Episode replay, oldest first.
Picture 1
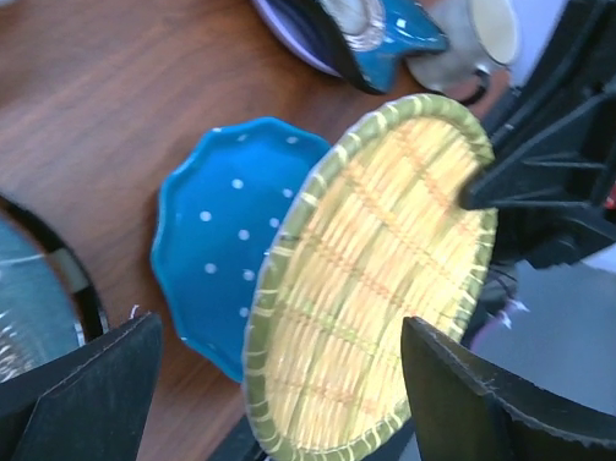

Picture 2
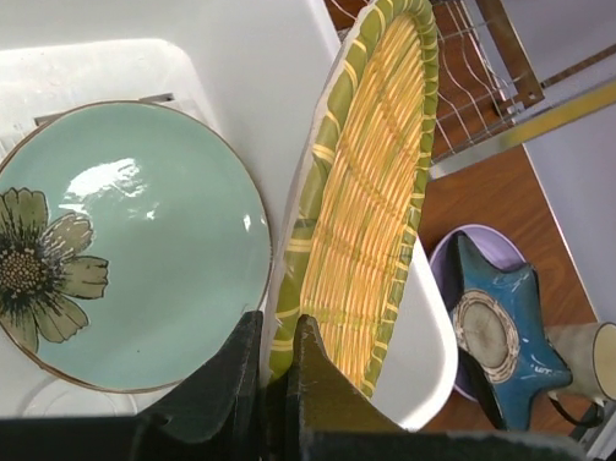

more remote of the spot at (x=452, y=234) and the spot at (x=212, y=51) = the spot at (x=452, y=234)
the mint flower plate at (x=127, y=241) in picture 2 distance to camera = 33.7 centimetres
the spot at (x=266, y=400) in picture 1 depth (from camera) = 17.2 centimetres
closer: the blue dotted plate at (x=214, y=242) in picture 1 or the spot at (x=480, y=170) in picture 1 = the spot at (x=480, y=170) in picture 1
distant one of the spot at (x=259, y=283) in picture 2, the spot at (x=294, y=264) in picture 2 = the spot at (x=259, y=283) in picture 2
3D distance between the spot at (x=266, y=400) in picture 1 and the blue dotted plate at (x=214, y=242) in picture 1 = 18.2 centimetres
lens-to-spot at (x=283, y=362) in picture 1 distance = 18.4 centimetres
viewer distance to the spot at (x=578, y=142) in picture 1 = 25.4 centimetres
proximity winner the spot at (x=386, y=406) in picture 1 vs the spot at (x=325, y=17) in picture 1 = the spot at (x=386, y=406) in picture 1
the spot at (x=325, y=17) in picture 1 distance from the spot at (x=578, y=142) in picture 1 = 20.6 centimetres
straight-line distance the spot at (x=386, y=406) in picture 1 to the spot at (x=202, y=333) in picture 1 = 13.6 centimetres
